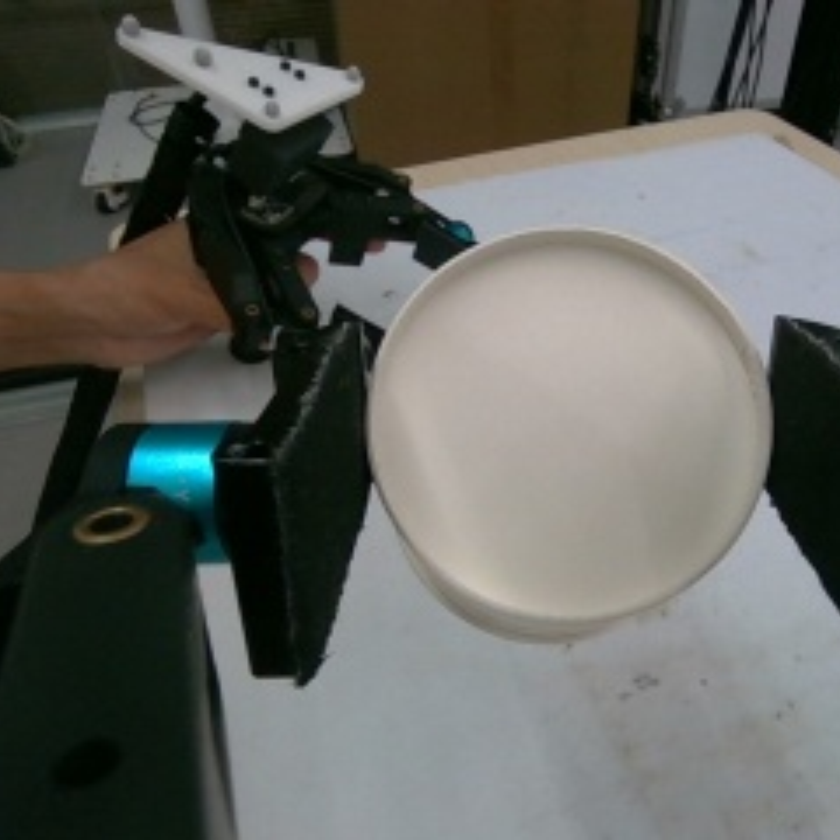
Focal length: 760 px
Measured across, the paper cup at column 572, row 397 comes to 5.4 cm.
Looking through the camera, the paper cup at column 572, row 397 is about 10.5 cm away.
